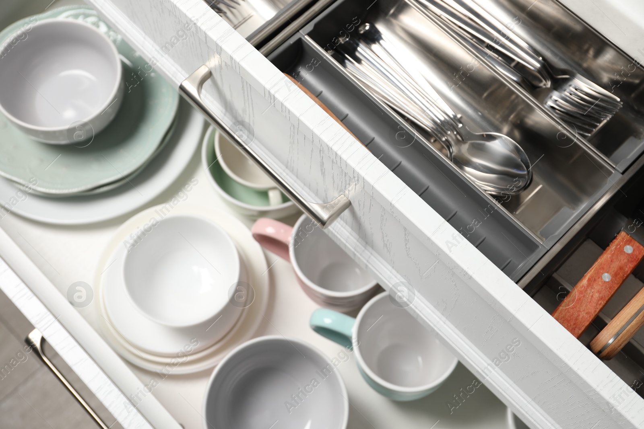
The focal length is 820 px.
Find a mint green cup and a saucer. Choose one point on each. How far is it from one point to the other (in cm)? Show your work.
Mint green cup: at (389, 348), depth ≈ 73.7 cm
Saucer: at (176, 347), depth ≈ 70.9 cm
Gap across the image ≈ 18.8 cm
Depth gap = 73.7 - 70.9 = 2.8 cm
Distance = sqrt(gap across the image^2 + depth gap^2) = sqrt(18.8^2 + 2.8^2) = 19.0 cm
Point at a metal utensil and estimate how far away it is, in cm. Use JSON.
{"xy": [435, 114], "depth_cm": 68.5}
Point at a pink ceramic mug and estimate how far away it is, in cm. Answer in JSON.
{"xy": [317, 262], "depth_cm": 76.6}
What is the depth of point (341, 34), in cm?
69.8
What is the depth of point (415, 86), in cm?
69.3
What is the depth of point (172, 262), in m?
0.750
